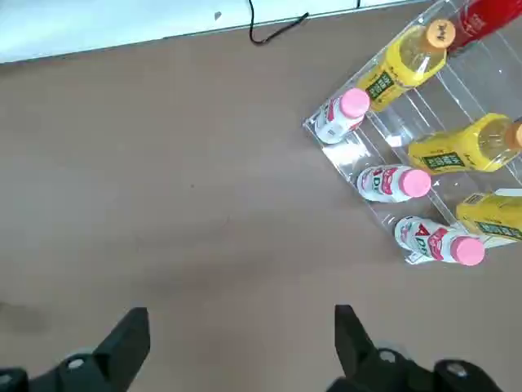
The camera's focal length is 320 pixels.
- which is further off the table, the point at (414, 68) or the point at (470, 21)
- The one that's higher is the point at (414, 68).
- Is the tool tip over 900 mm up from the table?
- No
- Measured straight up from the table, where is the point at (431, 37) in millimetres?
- The point at (431, 37) is 293 mm above the table.
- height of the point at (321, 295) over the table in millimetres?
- Relative to the table, the height of the point at (321, 295) is 0 mm.
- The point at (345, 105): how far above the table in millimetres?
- The point at (345, 105) is 197 mm above the table.
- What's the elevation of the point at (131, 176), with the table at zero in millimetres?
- Measured up from the table, the point at (131, 176) is at 0 mm.
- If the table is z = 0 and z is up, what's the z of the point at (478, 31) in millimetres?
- The point at (478, 31) is 222 mm above the table.
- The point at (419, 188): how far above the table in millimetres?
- Measured up from the table, the point at (419, 188) is at 198 mm.
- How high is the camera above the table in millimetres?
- The lens's height over the table is 635 mm.
